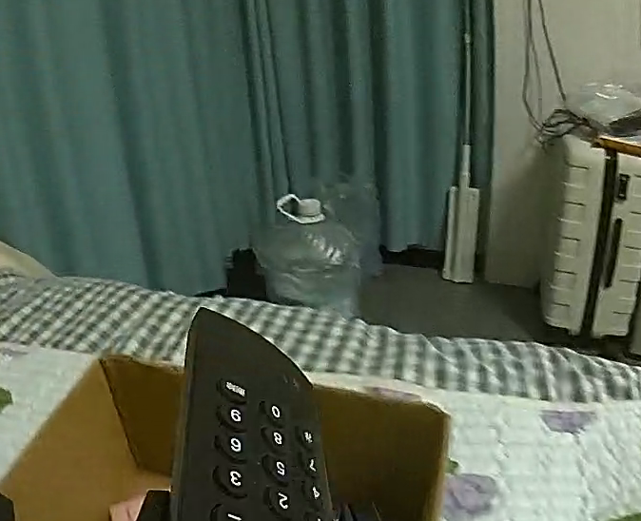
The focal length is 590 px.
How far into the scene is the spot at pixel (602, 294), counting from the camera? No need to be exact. around 158 cm
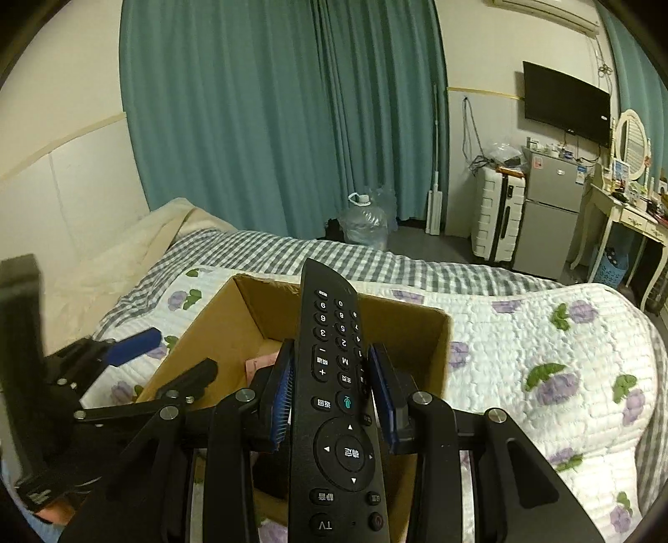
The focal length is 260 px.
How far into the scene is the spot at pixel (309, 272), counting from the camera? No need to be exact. around 14 cm
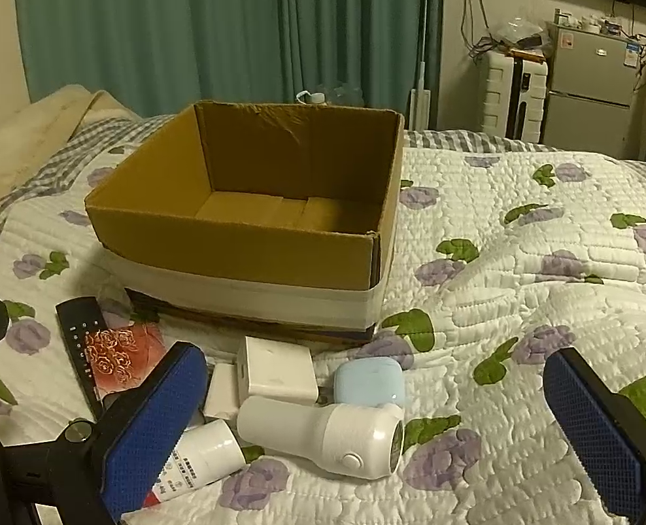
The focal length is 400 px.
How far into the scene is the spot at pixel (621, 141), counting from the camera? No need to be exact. around 138 cm
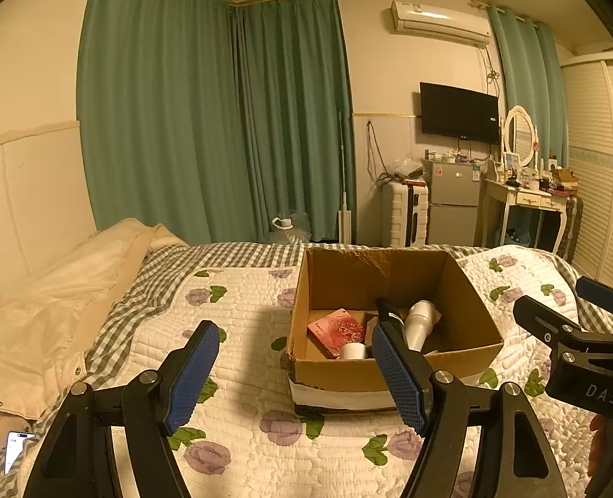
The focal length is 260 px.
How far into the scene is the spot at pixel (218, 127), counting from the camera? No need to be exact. around 160 cm
